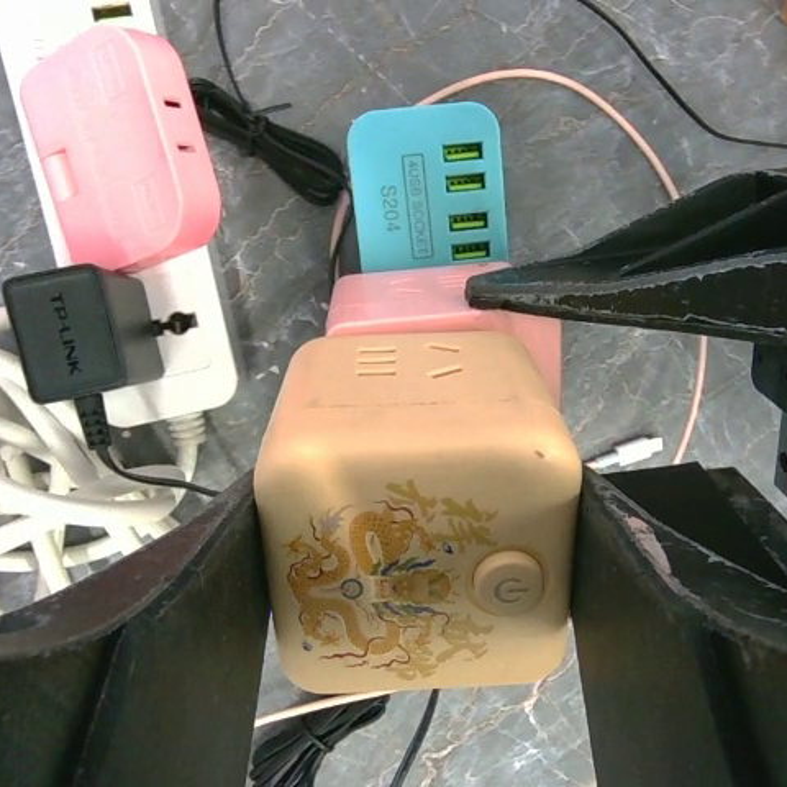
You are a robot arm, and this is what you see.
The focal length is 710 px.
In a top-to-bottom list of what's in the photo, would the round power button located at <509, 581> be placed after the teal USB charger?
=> Yes.
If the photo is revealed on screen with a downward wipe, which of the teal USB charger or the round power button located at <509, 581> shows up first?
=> The teal USB charger.
